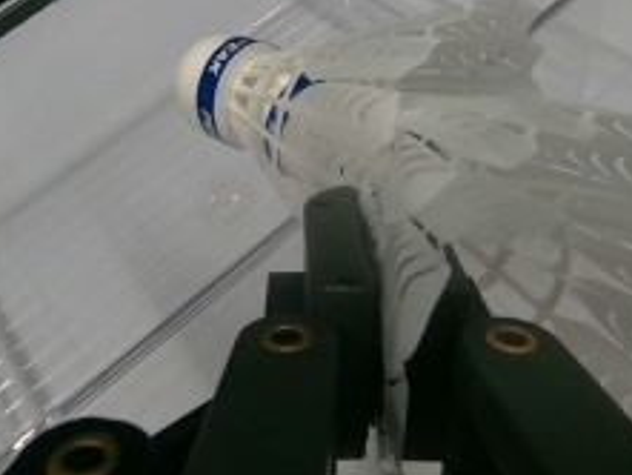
the surface at <135, 444> observed depth (mm): 59
further back: the surface at <138, 304> or the surface at <433, 307>: surface at <138, 304>
nearest to cam (the surface at <275, 38>|the surface at <67, 261>): surface at <67, 261>
line length the surface at <138, 304> to the surface at <275, 38> (mm): 148
estimated 3D distance, the surface at <67, 261> to the surface at <135, 444> (mm): 219
distance from the surface at <433, 307> to the surface at <619, 67> (mm): 219
